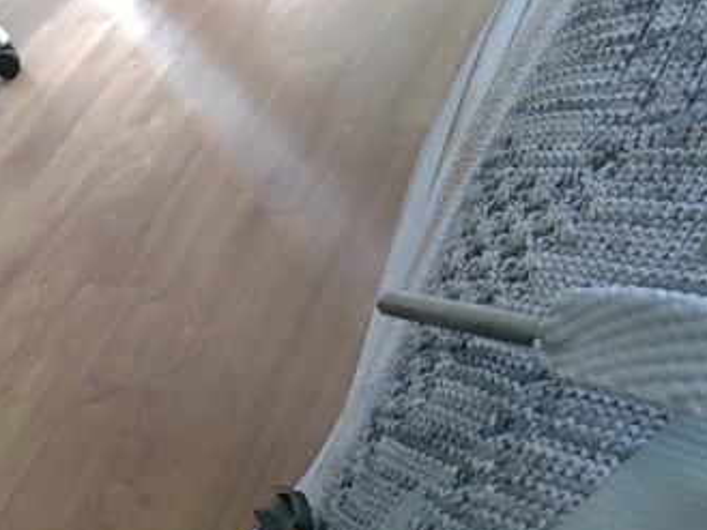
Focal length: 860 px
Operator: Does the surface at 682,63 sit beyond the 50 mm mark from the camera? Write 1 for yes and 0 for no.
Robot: 1
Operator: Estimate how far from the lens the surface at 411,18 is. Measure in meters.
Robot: 1.19 m
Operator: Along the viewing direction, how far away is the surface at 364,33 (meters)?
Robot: 1.20 m
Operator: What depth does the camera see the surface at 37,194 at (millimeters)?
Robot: 1211 mm
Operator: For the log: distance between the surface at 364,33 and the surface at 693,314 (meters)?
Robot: 1.17 m
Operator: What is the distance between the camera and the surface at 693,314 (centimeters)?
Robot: 7 cm
